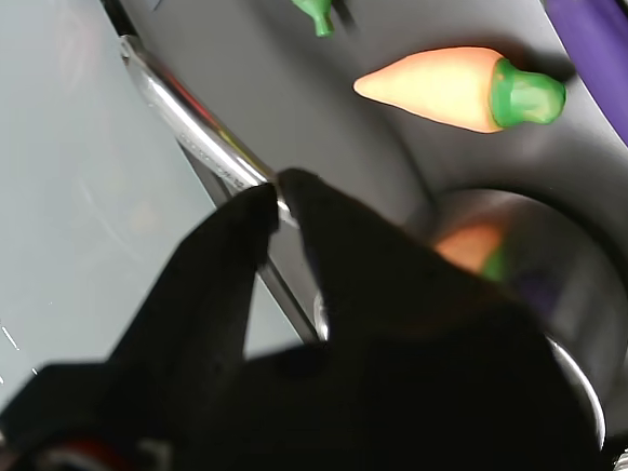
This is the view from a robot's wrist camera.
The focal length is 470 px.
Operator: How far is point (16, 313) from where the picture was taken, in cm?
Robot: 39.0 centimetres
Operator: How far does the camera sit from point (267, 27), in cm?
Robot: 33.8 centimetres
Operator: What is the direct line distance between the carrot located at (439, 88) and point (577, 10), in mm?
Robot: 90 millimetres
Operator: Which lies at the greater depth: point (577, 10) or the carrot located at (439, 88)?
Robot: the carrot located at (439, 88)
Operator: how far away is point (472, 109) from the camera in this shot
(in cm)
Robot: 21.4 centimetres
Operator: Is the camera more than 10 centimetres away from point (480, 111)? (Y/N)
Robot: Y
